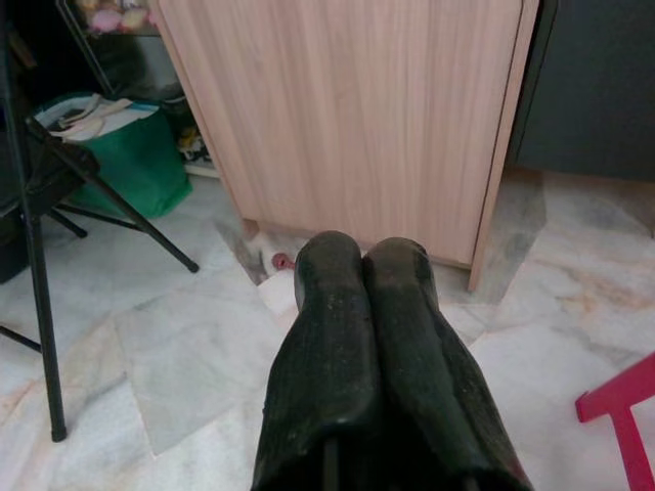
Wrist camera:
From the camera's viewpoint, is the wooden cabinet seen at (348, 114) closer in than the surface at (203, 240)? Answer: Yes.
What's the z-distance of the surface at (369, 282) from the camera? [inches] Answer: The surface at (369, 282) sits 3.2 inches from the camera.
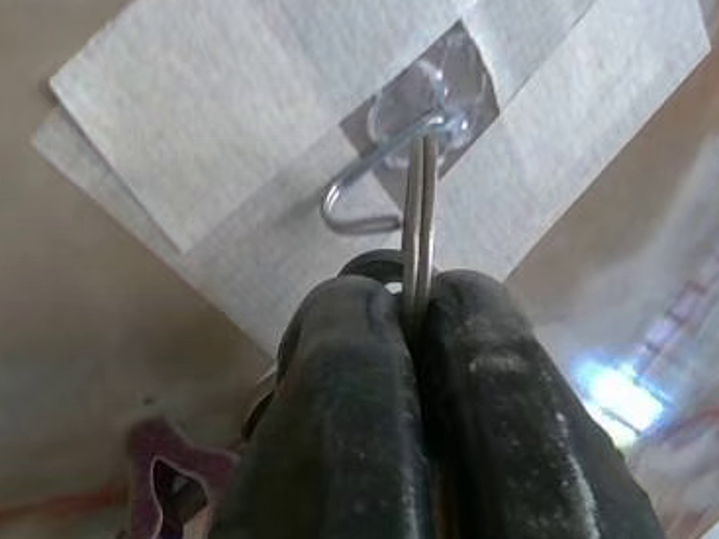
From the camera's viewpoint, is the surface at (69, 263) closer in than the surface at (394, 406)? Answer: No.
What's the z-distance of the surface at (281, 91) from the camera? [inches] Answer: The surface at (281, 91) sits 4.4 inches from the camera.
